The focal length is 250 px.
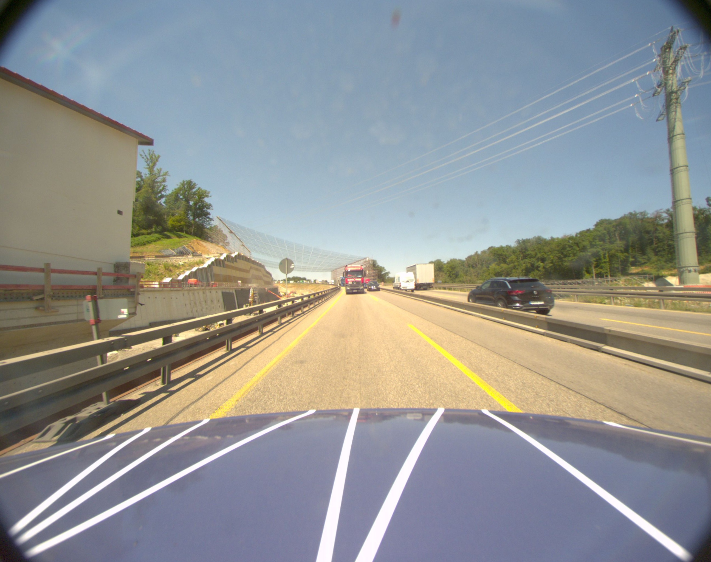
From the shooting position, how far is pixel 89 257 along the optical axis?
9.57 m

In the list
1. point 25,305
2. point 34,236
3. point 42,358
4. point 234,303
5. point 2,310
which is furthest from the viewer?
point 234,303

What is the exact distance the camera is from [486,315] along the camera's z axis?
30.5 feet

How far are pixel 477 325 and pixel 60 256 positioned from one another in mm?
14750

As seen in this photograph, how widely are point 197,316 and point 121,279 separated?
171 ft

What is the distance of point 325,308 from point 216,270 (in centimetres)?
7030

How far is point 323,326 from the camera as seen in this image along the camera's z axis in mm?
9792

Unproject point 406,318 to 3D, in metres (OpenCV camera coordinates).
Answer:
(2.15, 1.51, 10.92)

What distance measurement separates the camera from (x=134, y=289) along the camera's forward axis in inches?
423

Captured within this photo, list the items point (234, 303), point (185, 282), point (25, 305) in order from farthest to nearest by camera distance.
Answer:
point (234, 303) > point (185, 282) > point (25, 305)

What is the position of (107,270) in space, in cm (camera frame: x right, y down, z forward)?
(-1032, -53, 1035)

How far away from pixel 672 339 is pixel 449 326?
5.21 metres

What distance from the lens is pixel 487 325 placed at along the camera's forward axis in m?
8.77

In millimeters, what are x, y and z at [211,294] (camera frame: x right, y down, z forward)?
(-36684, 2744, 63216)

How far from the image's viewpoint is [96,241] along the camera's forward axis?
984 centimetres

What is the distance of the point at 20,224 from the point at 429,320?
13873 mm

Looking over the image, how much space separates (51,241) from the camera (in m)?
8.39

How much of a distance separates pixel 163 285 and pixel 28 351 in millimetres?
42710

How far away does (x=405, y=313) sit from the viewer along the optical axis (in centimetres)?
1235

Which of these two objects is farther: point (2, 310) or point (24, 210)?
point (24, 210)

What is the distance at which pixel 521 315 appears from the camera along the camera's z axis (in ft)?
28.6

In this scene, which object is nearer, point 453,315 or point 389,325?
point 389,325

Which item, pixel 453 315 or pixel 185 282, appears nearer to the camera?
pixel 453 315
